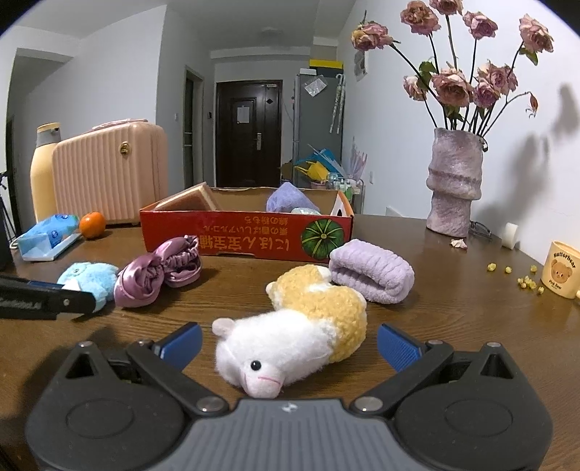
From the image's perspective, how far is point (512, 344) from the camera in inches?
8.02

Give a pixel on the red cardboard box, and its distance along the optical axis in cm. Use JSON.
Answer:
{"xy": [250, 237], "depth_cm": 36.7}

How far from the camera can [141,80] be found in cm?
198.0

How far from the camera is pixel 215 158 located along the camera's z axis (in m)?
4.382

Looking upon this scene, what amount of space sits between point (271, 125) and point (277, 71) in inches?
40.30

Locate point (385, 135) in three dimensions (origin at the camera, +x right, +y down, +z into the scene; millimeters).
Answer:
(591, -787, 1480)

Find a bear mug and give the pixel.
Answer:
(562, 270)

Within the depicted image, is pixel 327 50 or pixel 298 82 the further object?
pixel 327 50

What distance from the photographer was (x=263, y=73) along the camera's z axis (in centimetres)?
376.6

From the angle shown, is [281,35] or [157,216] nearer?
[157,216]

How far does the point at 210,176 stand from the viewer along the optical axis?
14.035ft

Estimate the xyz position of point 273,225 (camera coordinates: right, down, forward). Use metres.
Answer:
(-0.022, -0.048, 0.356)

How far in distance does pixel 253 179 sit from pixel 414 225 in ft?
14.290

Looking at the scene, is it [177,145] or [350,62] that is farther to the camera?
[177,145]

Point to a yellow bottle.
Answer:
(44, 170)

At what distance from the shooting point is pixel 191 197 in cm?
34.7

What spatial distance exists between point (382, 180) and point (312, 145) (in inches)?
57.49

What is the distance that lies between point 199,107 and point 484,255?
4.186 metres

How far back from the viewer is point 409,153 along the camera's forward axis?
117.7 cm

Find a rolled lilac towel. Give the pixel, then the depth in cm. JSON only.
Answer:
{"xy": [372, 270], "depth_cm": 26.9}

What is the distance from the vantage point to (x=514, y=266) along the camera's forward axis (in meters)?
0.387
